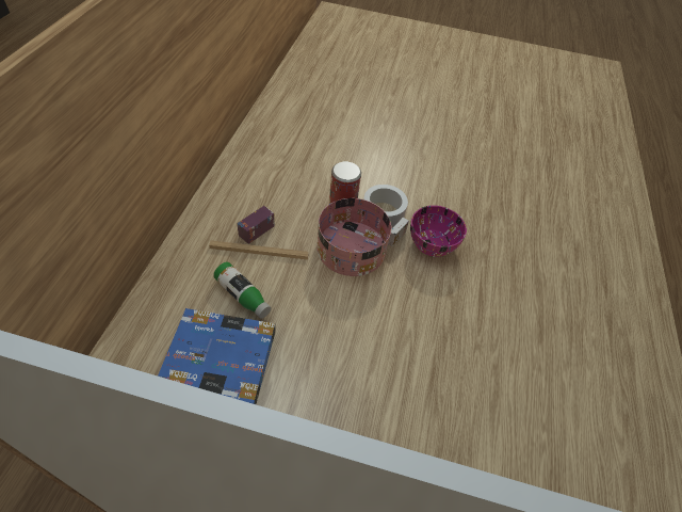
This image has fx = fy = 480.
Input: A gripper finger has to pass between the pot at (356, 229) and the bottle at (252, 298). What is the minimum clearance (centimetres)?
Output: About 15.9 cm
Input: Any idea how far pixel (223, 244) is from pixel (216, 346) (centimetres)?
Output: About 25.5 cm
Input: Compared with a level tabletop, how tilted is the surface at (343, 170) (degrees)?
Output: About 0 degrees
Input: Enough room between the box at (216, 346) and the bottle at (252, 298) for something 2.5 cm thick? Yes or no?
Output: No
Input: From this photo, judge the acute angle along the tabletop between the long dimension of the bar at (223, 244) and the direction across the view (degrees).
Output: About 5 degrees
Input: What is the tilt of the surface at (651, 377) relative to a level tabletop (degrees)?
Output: About 0 degrees
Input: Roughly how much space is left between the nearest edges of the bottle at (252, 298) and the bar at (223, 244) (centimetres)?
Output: About 5.4 cm
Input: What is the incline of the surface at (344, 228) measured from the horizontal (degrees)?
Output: About 0 degrees
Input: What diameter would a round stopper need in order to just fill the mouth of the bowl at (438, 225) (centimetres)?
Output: About 11.6 cm
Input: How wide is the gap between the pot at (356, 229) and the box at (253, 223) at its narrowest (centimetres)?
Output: About 10.6 cm
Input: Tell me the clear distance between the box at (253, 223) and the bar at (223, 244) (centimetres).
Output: About 1.0 cm
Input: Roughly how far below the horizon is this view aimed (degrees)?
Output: About 51 degrees
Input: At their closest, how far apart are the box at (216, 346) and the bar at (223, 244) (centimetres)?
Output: About 17.3 cm
